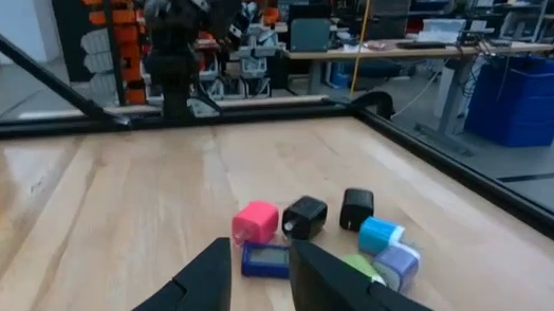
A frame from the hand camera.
What is the separation between the fingertips and the pink-red plug? around 0.22 m
